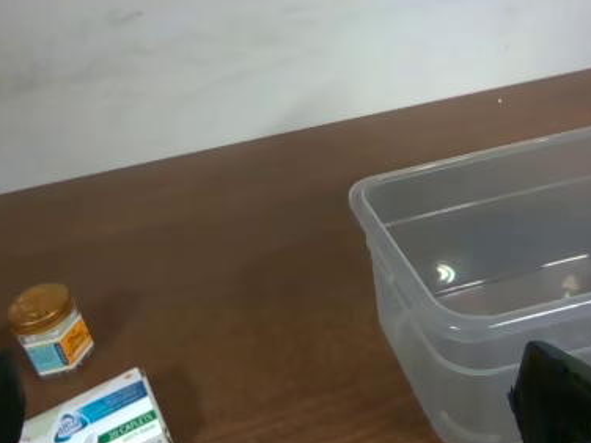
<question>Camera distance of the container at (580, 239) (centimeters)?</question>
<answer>35 centimeters from the camera.</answer>
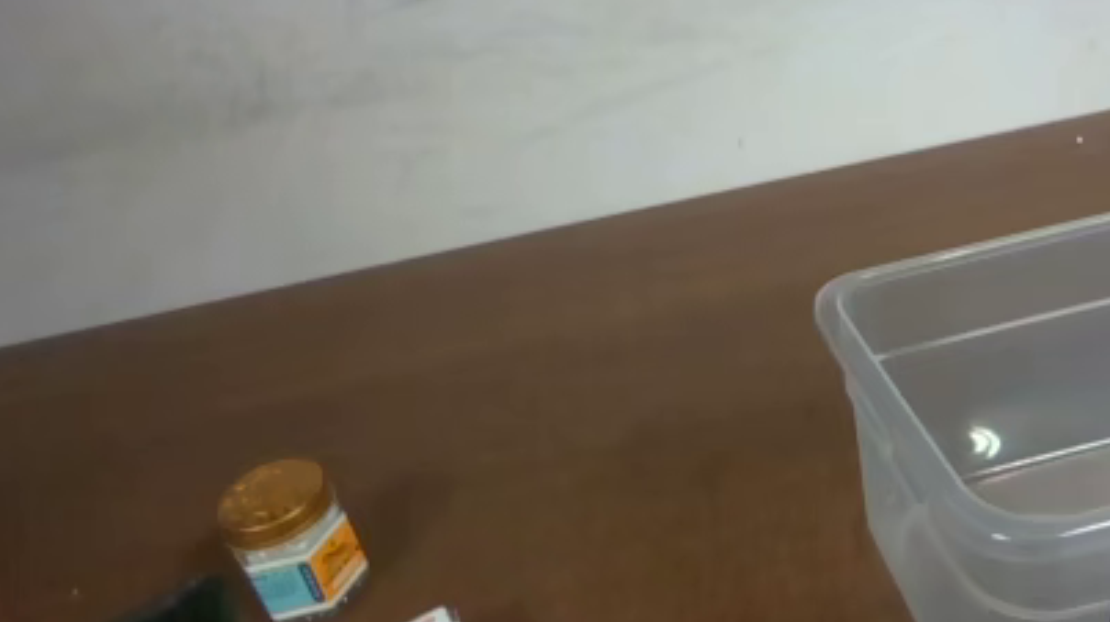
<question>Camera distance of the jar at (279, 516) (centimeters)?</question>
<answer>31 centimeters from the camera.</answer>
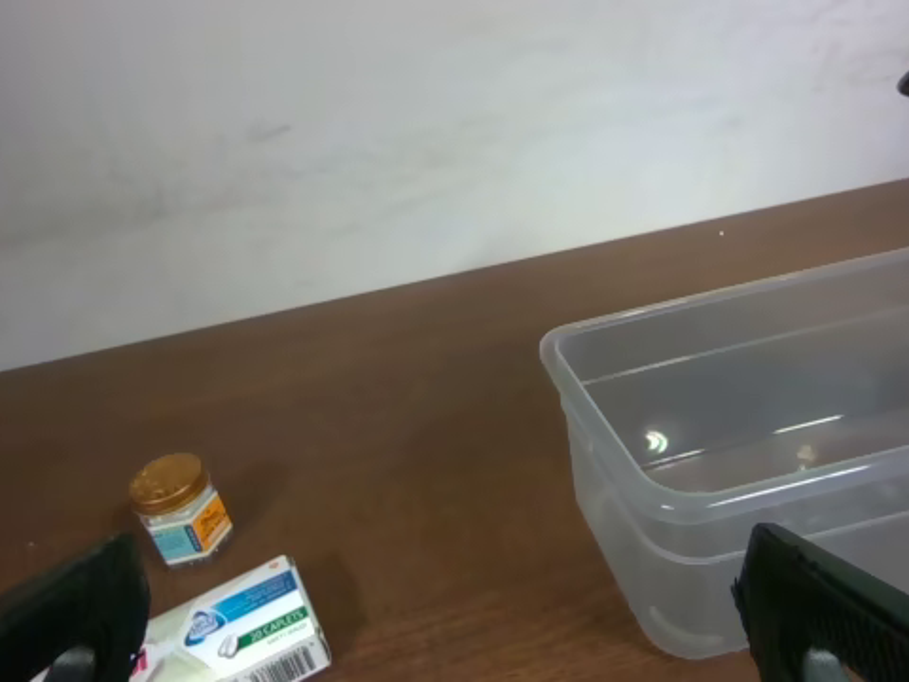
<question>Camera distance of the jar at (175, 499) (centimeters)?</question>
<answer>31 centimeters from the camera.</answer>
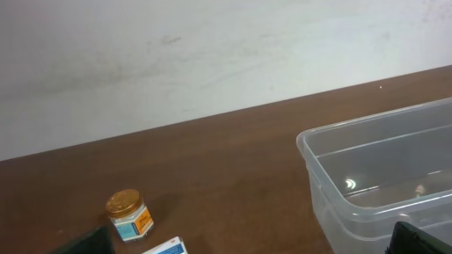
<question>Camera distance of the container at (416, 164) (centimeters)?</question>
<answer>34 centimeters from the camera.</answer>
